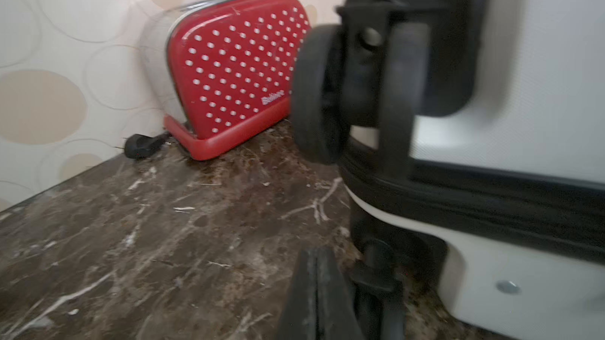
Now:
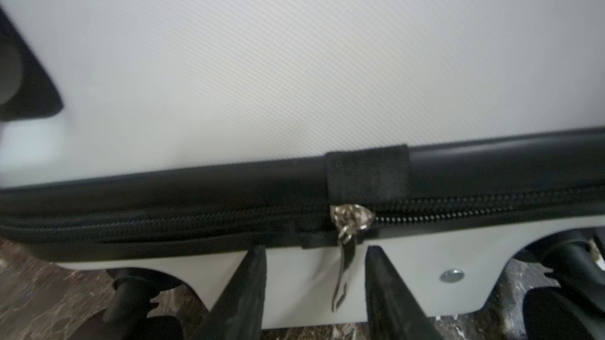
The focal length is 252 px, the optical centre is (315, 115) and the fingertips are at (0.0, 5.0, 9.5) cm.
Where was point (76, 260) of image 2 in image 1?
[387, 211]
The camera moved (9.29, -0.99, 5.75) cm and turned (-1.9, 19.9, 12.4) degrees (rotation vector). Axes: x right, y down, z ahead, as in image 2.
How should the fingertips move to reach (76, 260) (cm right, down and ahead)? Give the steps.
Match in image 1: (387, 211)
Lens distortion: small
With the camera's turn undone = (387, 211) rotated by (1.9, -19.9, -12.4) degrees = (315, 190)
Parallax in x = 315 - 76 = 239 px
Pixels from centre = 315 - 315 = 0 px
Depth = (focal length · move right - pixels from centre · move ahead) / parallax = (252 · 9.29 - 0 · 5.75) / 239 = (2341.08 - 0) / 239 = 2341.08 / 239 = 9.8 cm
Right of the camera ≈ -9.3 cm
Down from the camera ≈ 5.3 cm
From the fingertips = (right, down, depth) - fingertips = (-9.3, 5.3, 9.8) - (0.0, 5.0, 9.5) = (-9.3, 0.3, 0.3) cm
If I closed now, would that point be between the fingertips? no
